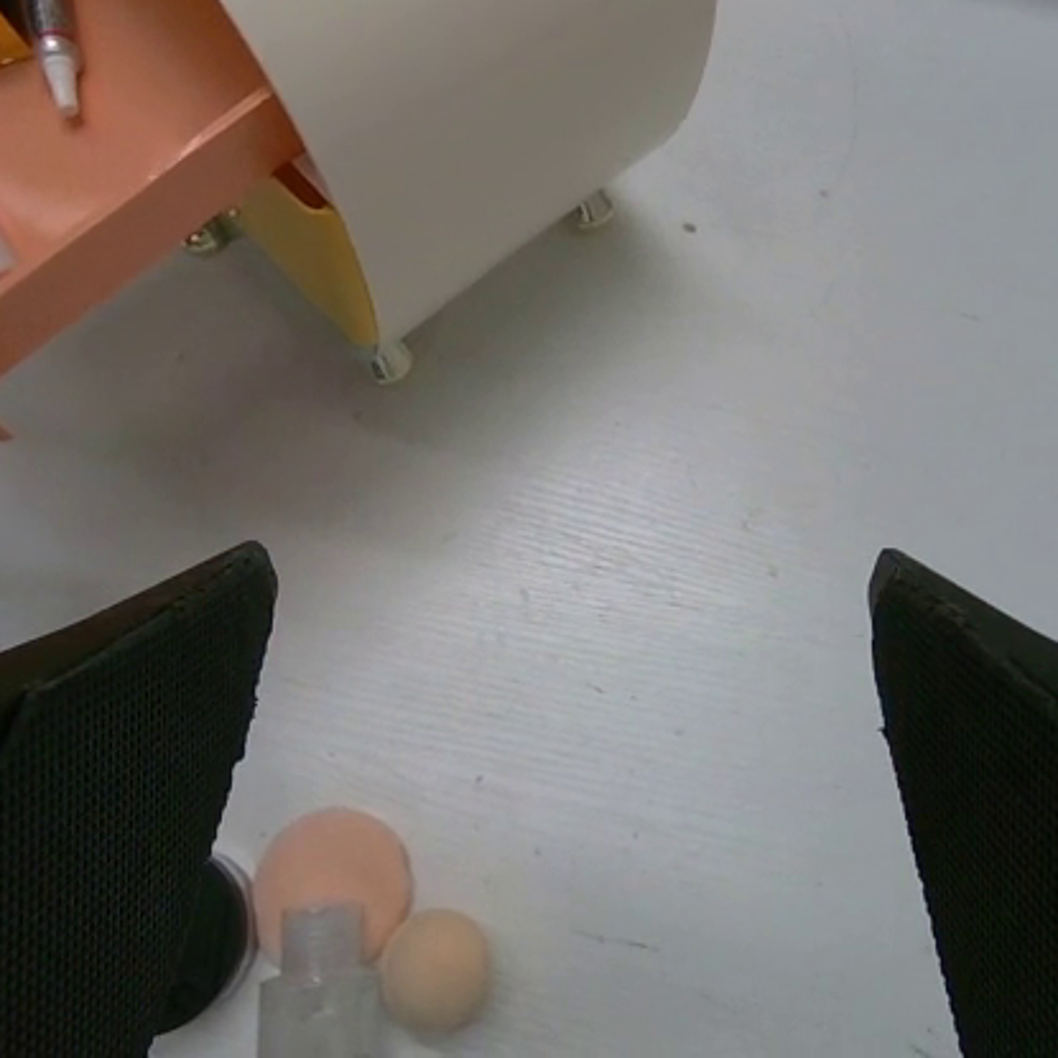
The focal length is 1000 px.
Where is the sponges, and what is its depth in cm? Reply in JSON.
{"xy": [335, 868], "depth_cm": 37.4}
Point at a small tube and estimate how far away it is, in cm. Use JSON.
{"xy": [42, 1], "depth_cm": 30.2}
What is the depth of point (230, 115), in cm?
26.7
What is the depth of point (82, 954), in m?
0.10
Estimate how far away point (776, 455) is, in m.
0.46
